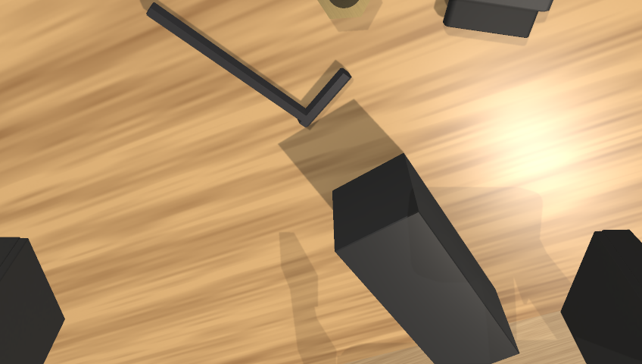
**Question:** Which lies at a shorter distance from the camera: the surface at 168,360 or the hex key located at 247,73?
**Answer:** hex key located at 247,73

**Question:** How far would I have to move to get from the block located at 419,266 to the hex key located at 247,73 in a straight line? Report lengths in cm.
**Answer:** 10.4

**Question:** Which lies at the greater depth: the surface at 258,227 or the surface at 110,82?
**Answer:** surface at 258,227

